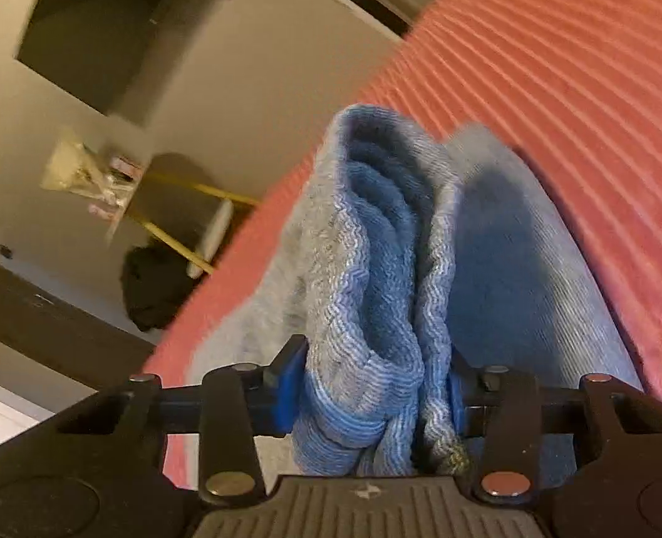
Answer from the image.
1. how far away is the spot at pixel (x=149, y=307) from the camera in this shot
About 206.8 cm.
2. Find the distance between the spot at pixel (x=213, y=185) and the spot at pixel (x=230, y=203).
About 19.1 cm.
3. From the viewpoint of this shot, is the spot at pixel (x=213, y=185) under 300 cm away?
Yes.
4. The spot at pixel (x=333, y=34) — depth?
About 164.4 cm.
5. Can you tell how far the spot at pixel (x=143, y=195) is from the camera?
About 211.8 cm.
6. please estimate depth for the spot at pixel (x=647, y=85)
About 18.3 cm.
